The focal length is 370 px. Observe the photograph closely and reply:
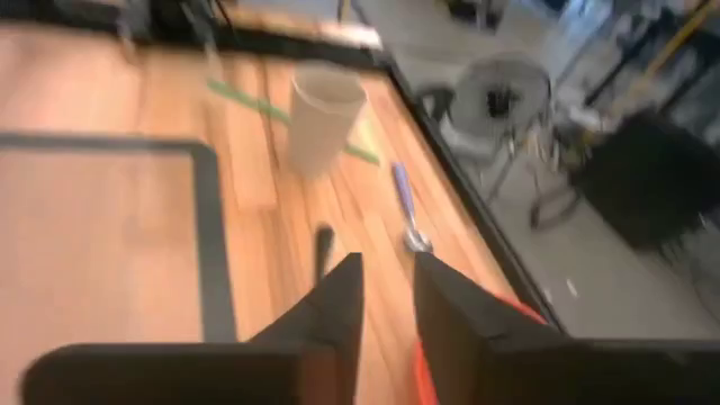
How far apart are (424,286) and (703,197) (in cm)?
234.9

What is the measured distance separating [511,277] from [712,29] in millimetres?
2705

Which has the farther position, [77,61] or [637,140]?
[637,140]

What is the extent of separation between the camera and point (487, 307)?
0.07 metres

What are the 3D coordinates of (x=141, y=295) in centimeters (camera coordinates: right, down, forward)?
(-17.4, 7.3, 29.2)

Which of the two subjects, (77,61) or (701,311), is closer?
(77,61)

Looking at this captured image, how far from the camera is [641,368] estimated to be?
3.6cm

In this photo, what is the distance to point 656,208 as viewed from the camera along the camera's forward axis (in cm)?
191.4

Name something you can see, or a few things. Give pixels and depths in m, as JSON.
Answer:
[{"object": "cup", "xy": [325, 116], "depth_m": 0.368}, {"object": "spoon", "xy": [408, 208], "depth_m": 0.453}]

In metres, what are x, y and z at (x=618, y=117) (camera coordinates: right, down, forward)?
(1.898, -0.636, 2.627)

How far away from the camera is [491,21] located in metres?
3.95

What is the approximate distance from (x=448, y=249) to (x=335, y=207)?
5.58 inches

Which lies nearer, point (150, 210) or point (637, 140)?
point (150, 210)

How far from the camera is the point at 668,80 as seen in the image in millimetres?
2443

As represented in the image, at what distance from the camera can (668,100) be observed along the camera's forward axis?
2327 millimetres

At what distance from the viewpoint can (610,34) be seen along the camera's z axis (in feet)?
13.37

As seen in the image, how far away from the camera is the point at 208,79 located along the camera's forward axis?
502mm

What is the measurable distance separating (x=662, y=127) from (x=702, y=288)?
95.8cm
